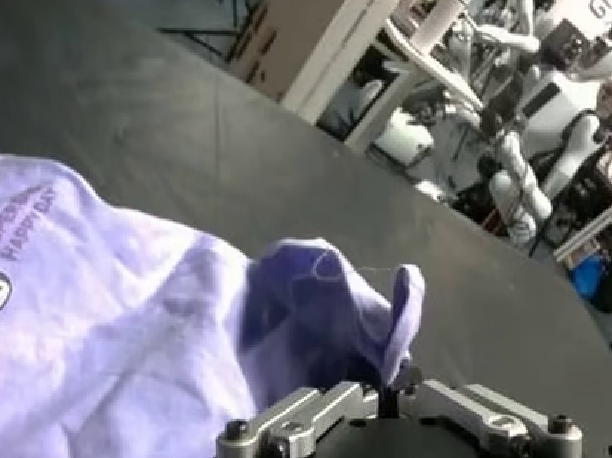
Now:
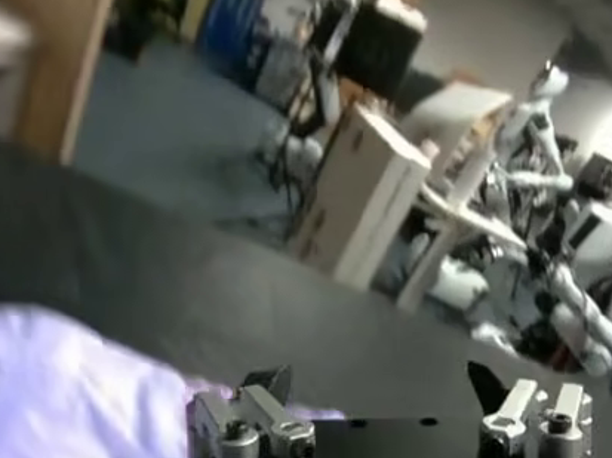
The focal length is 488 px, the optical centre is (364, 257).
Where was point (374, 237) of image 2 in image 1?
[326, 73]
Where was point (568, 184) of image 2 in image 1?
[534, 47]
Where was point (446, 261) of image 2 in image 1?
[397, 111]
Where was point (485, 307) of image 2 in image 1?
[427, 164]
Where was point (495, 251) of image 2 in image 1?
[448, 107]
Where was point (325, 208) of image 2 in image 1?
[276, 29]
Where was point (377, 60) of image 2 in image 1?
out of view
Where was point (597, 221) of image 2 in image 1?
[556, 92]
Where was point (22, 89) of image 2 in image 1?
out of view
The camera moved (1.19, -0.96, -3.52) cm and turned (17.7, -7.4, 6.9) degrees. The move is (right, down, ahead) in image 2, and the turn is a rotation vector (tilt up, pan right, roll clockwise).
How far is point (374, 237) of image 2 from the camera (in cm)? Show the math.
Same point in image 1: (326, 73)
Lens distortion: small
With the camera's turn undone = (326, 73) rotated by (-17.7, 7.4, -6.9) degrees = (378, 234)
Parallax in x = 378 − 374 = 4 px, too small to triangulate
Estimated depth ≈ 133.6 cm
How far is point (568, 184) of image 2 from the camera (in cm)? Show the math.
Same point in image 1: (534, 47)
Lens distortion: small
With the camera's turn undone = (534, 47) rotated by (-17.7, 7.4, -6.9) degrees = (573, 182)
Parallax in x = 573 − 568 = 5 px, too small to triangulate
Estimated depth ≈ 266.6 cm
